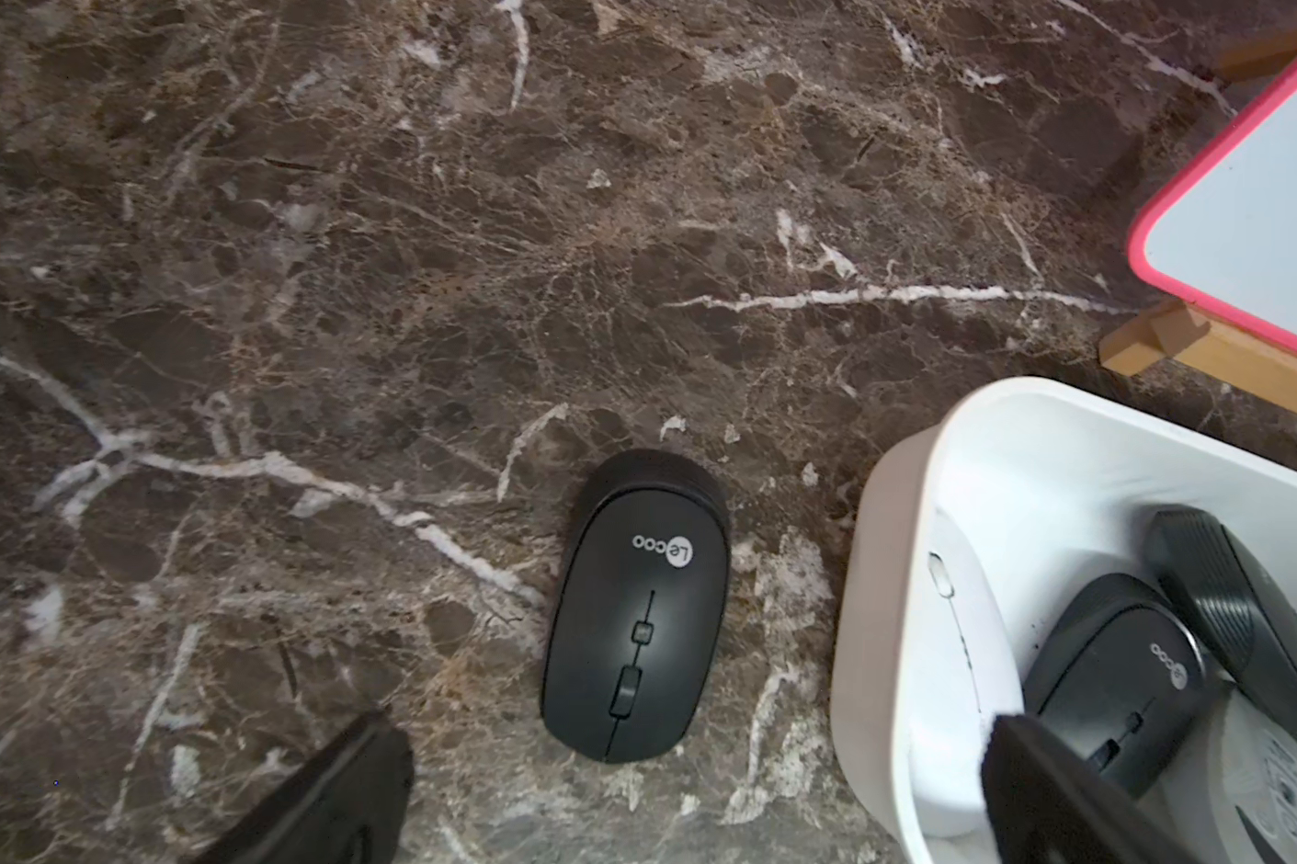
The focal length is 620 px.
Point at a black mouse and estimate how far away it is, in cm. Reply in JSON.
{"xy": [645, 555], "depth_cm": 20.3}
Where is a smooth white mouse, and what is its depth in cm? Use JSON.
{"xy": [970, 686], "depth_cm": 21.9}
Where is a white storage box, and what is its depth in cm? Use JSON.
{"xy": [1043, 463], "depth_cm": 27.1}
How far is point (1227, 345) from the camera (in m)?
0.255
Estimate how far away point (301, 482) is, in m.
0.208
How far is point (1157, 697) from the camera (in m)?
0.241
